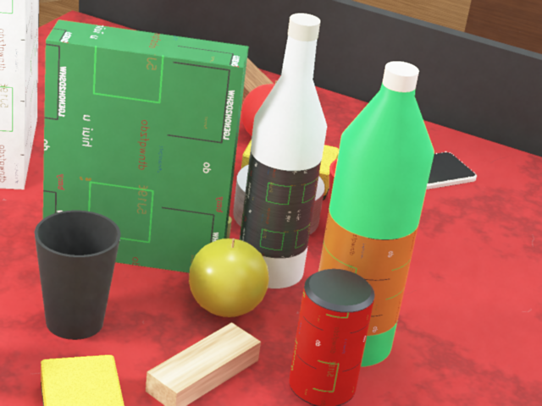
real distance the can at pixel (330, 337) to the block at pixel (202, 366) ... 13.1 cm
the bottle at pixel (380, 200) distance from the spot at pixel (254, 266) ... 17.7 cm
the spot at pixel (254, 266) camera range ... 117.2 cm
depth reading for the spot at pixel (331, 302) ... 104.0 cm
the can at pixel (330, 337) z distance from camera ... 105.3 cm
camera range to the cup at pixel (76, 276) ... 109.2 cm
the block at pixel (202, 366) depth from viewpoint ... 109.5 cm
